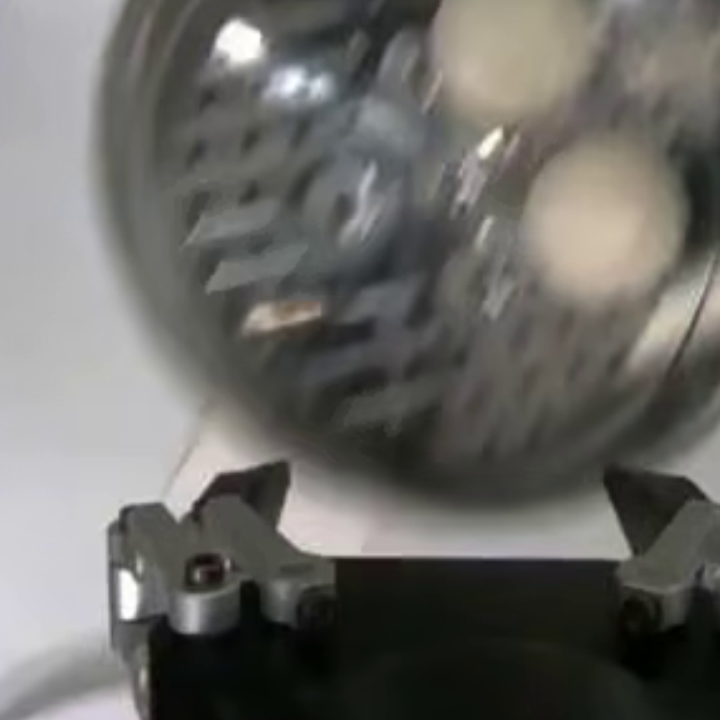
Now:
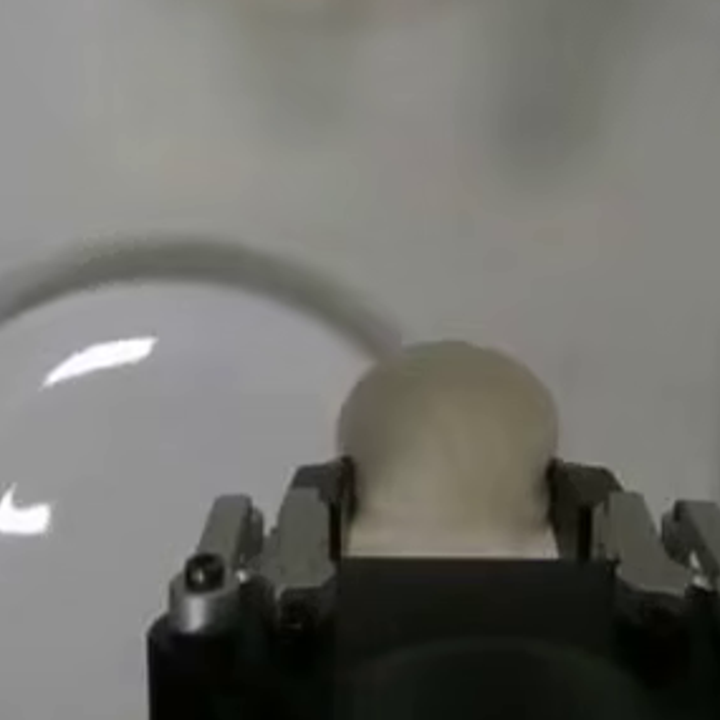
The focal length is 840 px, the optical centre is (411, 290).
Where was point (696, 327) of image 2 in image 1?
out of view
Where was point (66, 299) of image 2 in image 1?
out of view
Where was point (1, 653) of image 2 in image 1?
out of view
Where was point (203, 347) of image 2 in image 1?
out of view
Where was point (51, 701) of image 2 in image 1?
out of view
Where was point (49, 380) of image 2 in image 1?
out of view
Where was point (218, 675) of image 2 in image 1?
on the gripper
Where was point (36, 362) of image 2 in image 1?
out of view
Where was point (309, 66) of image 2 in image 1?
hidden
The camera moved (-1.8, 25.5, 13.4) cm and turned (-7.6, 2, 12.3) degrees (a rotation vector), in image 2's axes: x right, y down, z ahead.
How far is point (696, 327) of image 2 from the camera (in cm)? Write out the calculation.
In image 1: out of view, so can't triangulate
Estimated depth ≈ 43.5 cm
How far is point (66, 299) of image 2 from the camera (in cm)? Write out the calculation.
In image 1: out of view, so can't triangulate
Estimated depth ≈ 36.8 cm
